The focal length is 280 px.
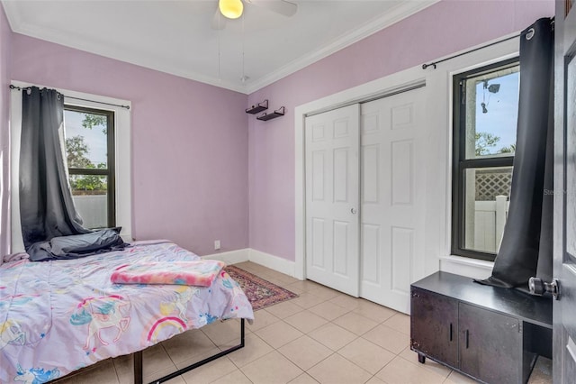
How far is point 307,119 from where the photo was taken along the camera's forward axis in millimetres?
3508

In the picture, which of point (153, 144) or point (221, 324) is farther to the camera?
point (153, 144)

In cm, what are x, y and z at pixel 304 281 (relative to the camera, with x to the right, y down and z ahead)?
(21, 112, 351)

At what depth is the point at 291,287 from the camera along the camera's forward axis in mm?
3318

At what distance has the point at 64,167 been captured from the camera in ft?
9.36

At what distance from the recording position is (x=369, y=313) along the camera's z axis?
264 centimetres

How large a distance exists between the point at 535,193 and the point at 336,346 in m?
1.68

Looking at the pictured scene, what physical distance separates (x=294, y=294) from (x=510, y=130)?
8.03 feet

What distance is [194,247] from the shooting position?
12.8 ft

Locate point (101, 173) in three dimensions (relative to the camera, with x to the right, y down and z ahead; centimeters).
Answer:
(-217, -21, 326)

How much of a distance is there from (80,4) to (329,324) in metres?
3.49

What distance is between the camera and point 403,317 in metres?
2.54

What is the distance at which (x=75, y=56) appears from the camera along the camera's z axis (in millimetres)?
2996

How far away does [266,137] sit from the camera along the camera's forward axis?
411 cm

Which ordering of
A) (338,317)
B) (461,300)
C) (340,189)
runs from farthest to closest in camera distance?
(340,189)
(338,317)
(461,300)

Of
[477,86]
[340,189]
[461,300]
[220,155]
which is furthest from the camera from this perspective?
[220,155]

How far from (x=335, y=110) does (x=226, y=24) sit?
140 cm

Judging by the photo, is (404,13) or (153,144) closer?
(404,13)

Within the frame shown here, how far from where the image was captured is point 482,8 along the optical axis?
79.5 inches

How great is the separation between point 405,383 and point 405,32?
2696 mm

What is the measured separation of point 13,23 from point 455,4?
3.85 meters

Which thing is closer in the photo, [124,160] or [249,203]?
[124,160]

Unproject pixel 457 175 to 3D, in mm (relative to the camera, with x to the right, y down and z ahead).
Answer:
(1342, -132, 2217)
